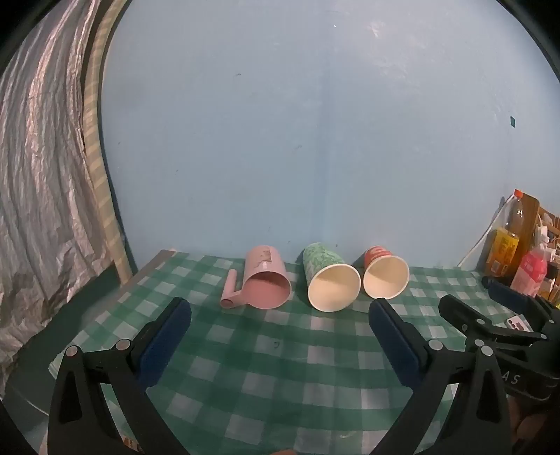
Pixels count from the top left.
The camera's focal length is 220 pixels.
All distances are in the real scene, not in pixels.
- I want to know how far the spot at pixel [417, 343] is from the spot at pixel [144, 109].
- Roughly 22.2 inches in a straight line.
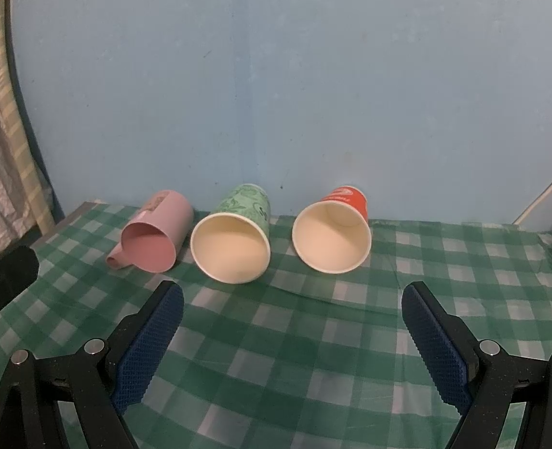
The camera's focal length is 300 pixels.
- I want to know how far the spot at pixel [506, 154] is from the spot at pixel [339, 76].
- Roughly 10.2 inches in a straight line.
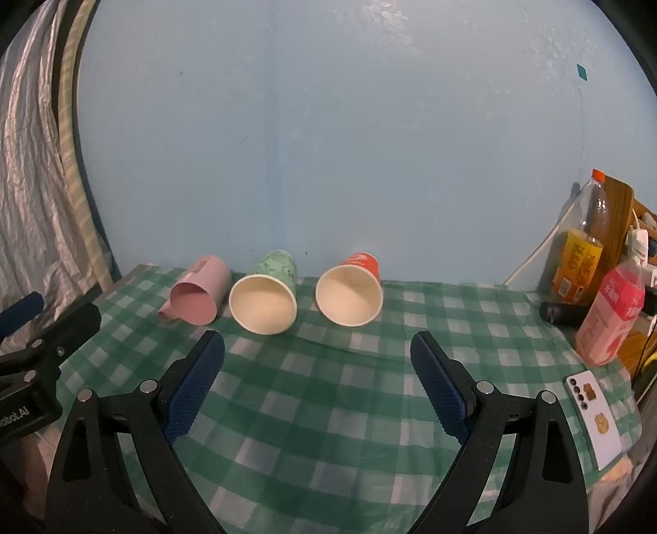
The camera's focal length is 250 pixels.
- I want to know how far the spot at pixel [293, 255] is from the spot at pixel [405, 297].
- Roughly 7.8 inches in a straight line.
